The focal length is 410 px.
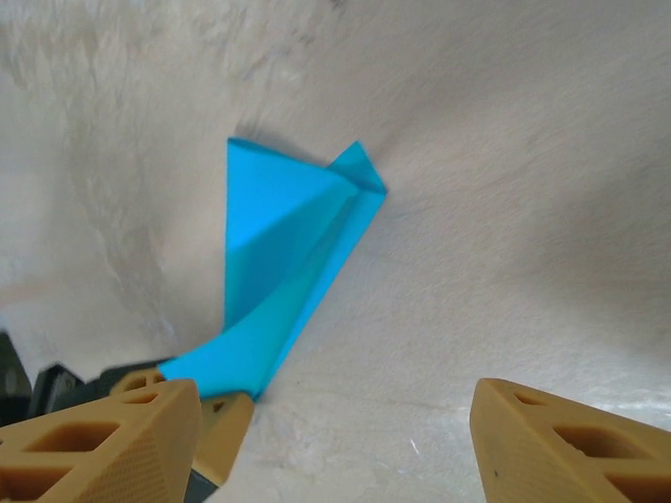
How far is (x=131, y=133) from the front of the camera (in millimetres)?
229

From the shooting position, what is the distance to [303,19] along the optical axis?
0.137 m

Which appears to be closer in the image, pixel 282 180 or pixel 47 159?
pixel 282 180

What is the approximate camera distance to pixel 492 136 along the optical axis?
0.360 feet

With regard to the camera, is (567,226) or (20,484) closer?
(20,484)

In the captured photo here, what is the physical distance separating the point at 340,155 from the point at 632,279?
91mm

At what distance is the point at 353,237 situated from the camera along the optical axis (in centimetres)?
14.7

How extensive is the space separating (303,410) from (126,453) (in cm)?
14.0

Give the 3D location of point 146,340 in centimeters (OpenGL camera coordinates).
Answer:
(-13.4, -6.5, -29.4)

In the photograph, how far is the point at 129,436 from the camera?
67mm

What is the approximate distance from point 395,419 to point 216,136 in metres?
0.141

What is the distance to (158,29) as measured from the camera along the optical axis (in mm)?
189

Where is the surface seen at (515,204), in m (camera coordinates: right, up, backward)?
(0.049, 0.012, -0.110)

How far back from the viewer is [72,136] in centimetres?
28.0

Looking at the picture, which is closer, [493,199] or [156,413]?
[156,413]

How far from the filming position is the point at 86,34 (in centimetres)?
23.2

